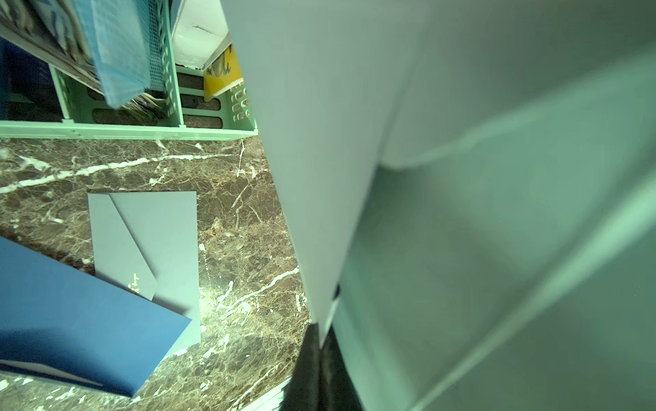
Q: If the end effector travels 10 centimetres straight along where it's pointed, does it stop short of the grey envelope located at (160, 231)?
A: Yes.
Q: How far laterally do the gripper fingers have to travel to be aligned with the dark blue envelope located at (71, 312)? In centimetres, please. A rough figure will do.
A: 28 centimetres to the left, more or less.
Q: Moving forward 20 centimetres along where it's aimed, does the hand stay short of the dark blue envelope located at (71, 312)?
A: No.
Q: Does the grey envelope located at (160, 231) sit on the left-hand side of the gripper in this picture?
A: Yes.
